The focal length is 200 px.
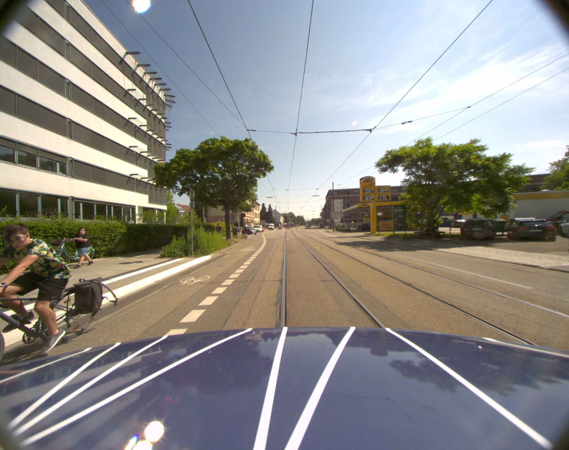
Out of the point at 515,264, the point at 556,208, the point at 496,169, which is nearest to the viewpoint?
the point at 515,264

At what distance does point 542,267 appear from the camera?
23.6 ft

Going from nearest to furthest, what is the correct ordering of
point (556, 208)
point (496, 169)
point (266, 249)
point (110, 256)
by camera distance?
point (110, 256), point (266, 249), point (496, 169), point (556, 208)

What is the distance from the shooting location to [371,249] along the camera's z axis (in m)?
12.8

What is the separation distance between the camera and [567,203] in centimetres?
2212

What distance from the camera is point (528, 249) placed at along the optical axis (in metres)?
10.7

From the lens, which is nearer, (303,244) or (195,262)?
(195,262)

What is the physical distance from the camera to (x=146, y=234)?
12829mm

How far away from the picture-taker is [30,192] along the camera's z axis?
1325cm

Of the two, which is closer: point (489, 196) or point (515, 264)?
point (515, 264)

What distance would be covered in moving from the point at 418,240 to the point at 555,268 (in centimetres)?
1092

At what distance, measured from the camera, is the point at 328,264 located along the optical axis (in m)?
8.36

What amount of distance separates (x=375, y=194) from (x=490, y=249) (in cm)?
1714

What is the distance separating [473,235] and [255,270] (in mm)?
16793

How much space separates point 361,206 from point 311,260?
34370mm

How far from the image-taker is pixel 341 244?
55.2 feet

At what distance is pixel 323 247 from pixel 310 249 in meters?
1.51

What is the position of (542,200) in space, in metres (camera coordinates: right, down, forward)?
(29.45, -3.07, 22.86)

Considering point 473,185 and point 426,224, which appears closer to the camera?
point 473,185

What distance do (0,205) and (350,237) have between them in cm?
3124

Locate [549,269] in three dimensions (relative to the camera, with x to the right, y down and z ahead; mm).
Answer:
(8852, 1428, 6710)

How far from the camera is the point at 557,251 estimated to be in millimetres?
9545

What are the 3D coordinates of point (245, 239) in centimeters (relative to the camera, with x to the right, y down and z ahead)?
(-498, 145, 2453)
